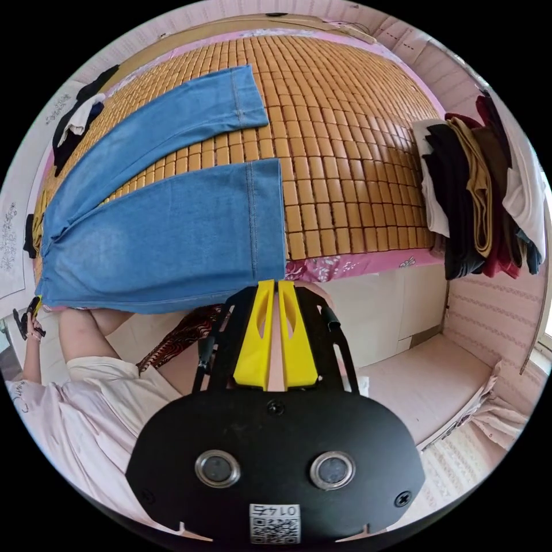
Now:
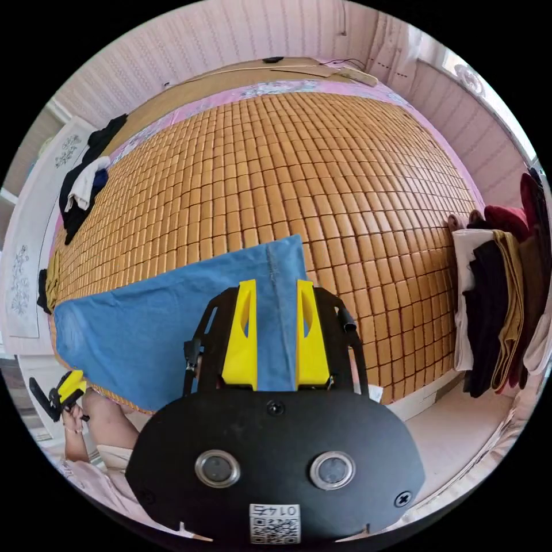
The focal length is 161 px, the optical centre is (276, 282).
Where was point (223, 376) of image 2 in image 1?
on the gripper
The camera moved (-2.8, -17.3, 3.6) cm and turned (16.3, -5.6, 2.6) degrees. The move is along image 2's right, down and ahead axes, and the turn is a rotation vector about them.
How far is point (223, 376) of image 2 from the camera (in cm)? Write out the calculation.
In image 1: it moves with the camera, so can't triangulate
Depth by eye ≈ 5.8 cm
